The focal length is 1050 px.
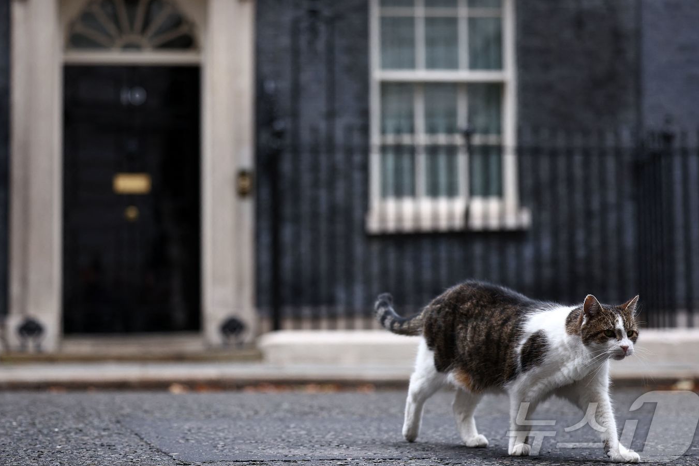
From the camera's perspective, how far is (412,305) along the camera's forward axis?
1088 centimetres

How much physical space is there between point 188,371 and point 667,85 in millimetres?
6209

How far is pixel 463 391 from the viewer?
16.1 feet

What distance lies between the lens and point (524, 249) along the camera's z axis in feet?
36.6

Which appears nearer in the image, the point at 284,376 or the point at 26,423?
the point at 26,423

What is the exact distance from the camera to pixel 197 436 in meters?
5.39

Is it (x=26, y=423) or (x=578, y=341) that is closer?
(x=578, y=341)

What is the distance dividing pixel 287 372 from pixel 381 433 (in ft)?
10.3

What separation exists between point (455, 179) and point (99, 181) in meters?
3.76

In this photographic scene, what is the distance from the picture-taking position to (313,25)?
10980 millimetres

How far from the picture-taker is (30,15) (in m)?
10.5

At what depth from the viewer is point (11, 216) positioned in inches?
409

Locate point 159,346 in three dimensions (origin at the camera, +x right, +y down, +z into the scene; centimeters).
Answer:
(-190, 113, 1046)

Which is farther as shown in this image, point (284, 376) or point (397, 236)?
point (397, 236)

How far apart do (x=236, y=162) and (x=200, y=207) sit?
780 mm

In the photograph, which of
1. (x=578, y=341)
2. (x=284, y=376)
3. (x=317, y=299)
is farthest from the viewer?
(x=317, y=299)

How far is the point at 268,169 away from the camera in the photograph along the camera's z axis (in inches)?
424

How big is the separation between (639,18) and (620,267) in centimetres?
273

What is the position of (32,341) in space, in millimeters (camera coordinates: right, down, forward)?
(-3098, 1059, 10238)

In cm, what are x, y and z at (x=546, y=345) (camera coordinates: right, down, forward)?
(84, 48, 446)

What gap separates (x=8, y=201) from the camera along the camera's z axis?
1045 cm

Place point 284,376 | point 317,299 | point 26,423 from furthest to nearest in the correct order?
point 317,299 > point 284,376 > point 26,423

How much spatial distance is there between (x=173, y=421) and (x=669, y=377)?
4.50 meters
